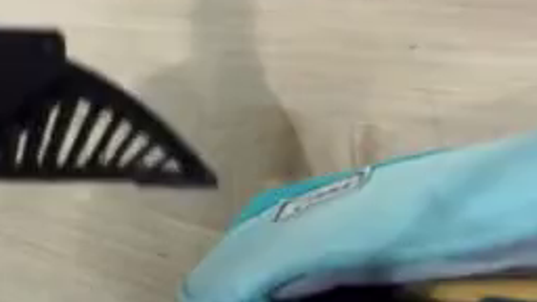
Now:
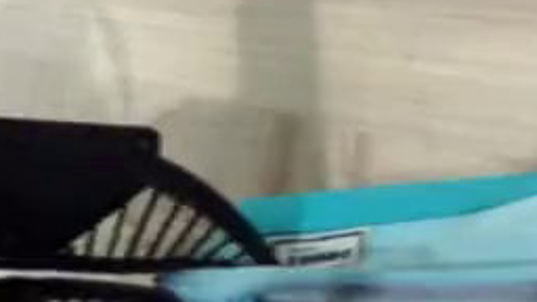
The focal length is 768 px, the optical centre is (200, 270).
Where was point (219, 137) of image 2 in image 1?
[224, 138]
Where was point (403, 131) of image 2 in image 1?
[409, 121]
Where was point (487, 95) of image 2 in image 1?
[491, 79]
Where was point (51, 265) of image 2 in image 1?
moved
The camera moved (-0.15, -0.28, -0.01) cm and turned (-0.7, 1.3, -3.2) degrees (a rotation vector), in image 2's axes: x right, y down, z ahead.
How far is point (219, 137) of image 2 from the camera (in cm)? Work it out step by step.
In image 1: (224, 138)
Lens distortion: small
Corrected for the turn = (224, 138) rotated by (0.7, -1.3, 3.2) degrees = (214, 129)
Disparity in y = 129 - 137 = -8 px, too small to triangulate
Depth: about 32.6 cm
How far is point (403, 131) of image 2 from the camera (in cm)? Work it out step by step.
In image 1: (409, 121)
Lens distortion: small
Corrected for the turn = (409, 121) rotated by (0.7, -1.3, 3.2) degrees = (399, 124)
Disparity in y = 124 - 131 = -7 px, too small to triangulate
Depth: about 28.6 cm
